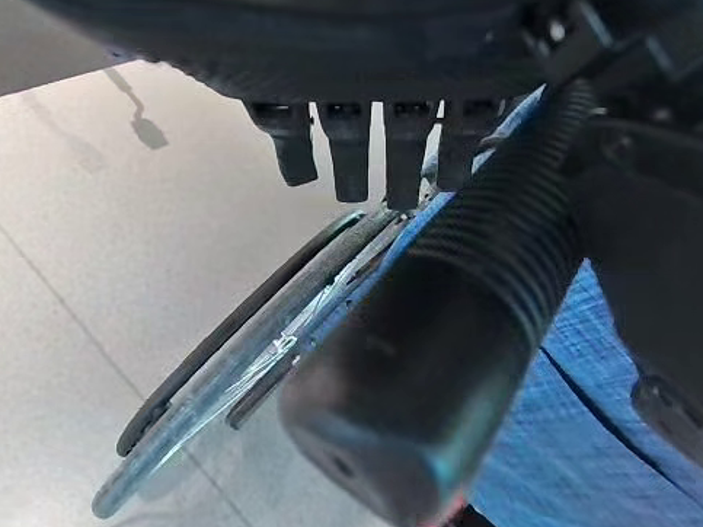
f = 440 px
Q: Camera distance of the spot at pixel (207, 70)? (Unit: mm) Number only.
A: 70
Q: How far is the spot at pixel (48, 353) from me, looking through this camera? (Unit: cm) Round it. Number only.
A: 66
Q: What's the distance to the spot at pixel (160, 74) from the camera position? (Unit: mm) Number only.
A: 948
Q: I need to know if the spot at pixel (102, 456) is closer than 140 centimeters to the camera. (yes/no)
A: yes
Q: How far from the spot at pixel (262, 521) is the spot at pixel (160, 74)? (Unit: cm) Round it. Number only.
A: 86
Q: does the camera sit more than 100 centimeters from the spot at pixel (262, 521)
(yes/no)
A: no
